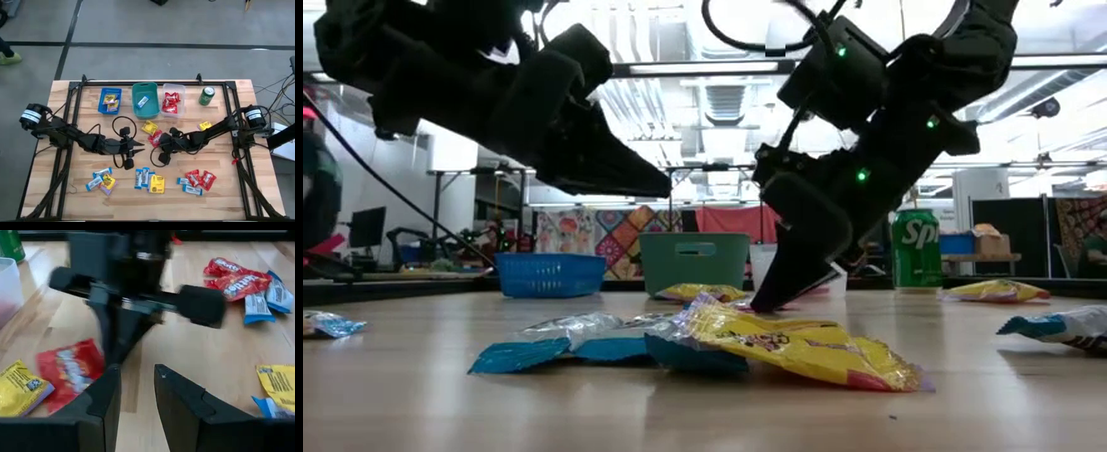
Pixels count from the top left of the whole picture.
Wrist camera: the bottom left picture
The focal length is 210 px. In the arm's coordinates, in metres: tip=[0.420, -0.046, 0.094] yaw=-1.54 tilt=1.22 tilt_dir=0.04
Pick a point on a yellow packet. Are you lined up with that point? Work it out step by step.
Yellow packet: pixel (2, 393)
Going straight down, the gripper lands at: (133, 450)
Offset right in the picture ≈ -0.120 m
Offset up in the picture ≈ 0.044 m
Picture right, in the arm's axes = (cos(yaw), sin(yaw)) = (cos(-1.54), sin(-1.54)) = (0.031, -1.000)
Picture up, in the arm's axes = (-sin(yaw), cos(yaw)) = (1.000, 0.031)
Move = offset right × picture right + offset up × picture up = -0.120 × (0.031, -1.000) + 0.044 × (1.000, 0.031) = (0.040, 0.121) m
New position = tip + move = (0.420, -0.046) + (0.040, 0.121) = (0.460, 0.075) m
Length of the move = √(0.040² + 0.121²) = 0.127 m
Lined up (within 0.02 m)? 0.127 ≥ 0.02, so no
